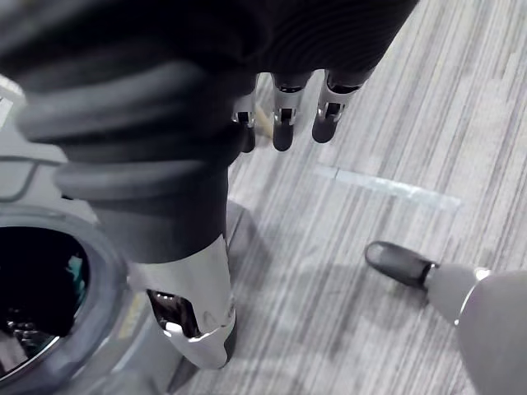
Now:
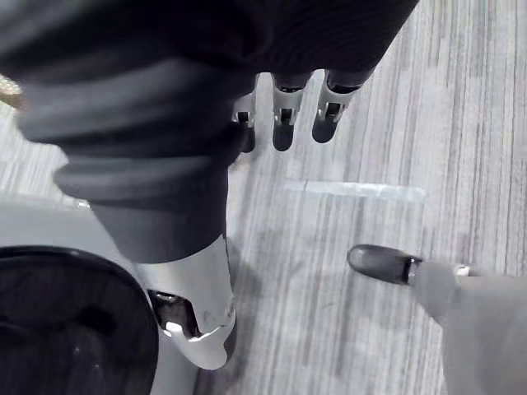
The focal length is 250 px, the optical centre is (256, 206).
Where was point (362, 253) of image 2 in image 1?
[381, 249]
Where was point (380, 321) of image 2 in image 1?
[384, 317]
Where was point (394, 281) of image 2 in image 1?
[408, 283]
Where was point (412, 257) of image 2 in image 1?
[433, 263]
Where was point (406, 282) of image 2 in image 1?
[420, 286]
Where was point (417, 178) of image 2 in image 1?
[456, 187]
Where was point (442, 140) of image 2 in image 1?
[490, 154]
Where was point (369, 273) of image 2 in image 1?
[384, 270]
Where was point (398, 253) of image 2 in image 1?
[418, 256]
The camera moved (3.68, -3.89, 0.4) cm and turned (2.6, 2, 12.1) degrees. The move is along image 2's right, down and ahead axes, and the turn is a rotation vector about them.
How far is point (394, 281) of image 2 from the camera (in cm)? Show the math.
Same point in image 1: (408, 283)
Lens distortion: small
With the camera's turn undone = (408, 283) rotated by (-2.6, -2, -12.1) degrees = (412, 261)
Shift in y = 261 - 281 = -20 px
Pixels from centre = 261 - 206 = 55 px
Depth = (focal length × move down - pixels from centre × move ahead) / shift = (250 × (-3.89) - 55 × 0.4) / (-20) = (-972.5 - 22) / (-20) = -994.5 / (-20) = 49.7 cm
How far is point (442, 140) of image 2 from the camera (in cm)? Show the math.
Same point in image 1: (490, 154)
Lens distortion: small
With the camera's turn undone = (490, 154) rotated by (-2.6, -2, -12.1) degrees = (457, 122)
Shift in y = 122 - 140 = -18 px
Pixels from centre = 122 - 206 = -84 px
Depth = (focal length × move down - pixels from centre × move ahead) / shift = (250 × (-3.89) - (-84) × 0.4) / (-18) = (-972.5 - (-33.6)) / (-18) = -938.9 / (-18) = 52.2 cm
